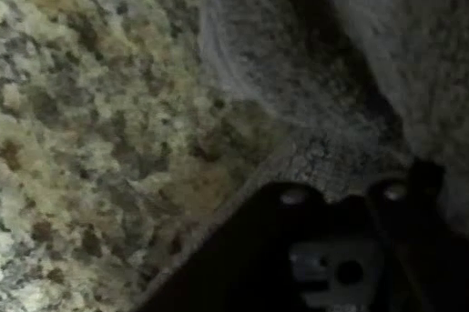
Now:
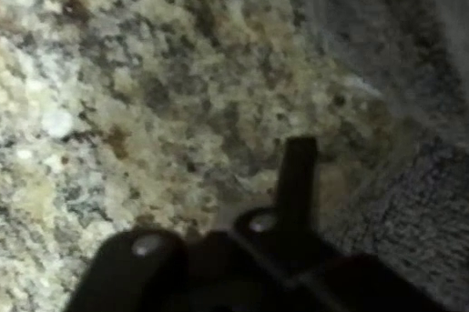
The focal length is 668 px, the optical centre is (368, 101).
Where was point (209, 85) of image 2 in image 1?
[96, 96]
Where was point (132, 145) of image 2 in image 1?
[25, 156]
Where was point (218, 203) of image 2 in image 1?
[111, 206]
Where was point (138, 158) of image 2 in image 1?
[32, 169]
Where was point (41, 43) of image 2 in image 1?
out of view
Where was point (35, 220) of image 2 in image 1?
out of view
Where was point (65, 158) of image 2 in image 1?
out of view
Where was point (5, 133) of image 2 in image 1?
out of view
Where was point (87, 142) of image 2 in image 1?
out of view
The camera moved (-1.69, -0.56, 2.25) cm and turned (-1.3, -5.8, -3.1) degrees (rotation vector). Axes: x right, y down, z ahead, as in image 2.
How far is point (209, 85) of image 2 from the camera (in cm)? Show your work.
Match in image 1: (96, 96)
Lens distortion: small
Corrected for the turn = (96, 96) rotated by (1.3, 5.8, 3.1) degrees = (173, 69)
Parallax in x = 173 − 209 = -36 px
Pixels from centre = 173 − 368 = -195 px
Depth = (focal length × move right − pixels from centre × move ahead) / parallax = (668 × (-1.69) − (-195) × 2.25) / (-36) = (-1128.92 − (-438.75)) / (-36) = -690.17 / (-36) = 19.2 cm
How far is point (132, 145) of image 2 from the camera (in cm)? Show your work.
Match in image 1: (25, 156)
Lens distortion: small
Corrected for the turn = (25, 156) rotated by (1.3, 5.8, 3.1) degrees = (105, 123)
Parallax in x = 105 − 132 = -27 px
Pixels from centre = 105 − 368 = -263 px
Depth = (focal length × move right − pixels from centre × move ahead) / parallax = (668 × (-1.69) − (-263) × 2.25) / (-27) = (-1128.92 − (-591.75)) / (-27) = -537.17 / (-27) = 19.9 cm
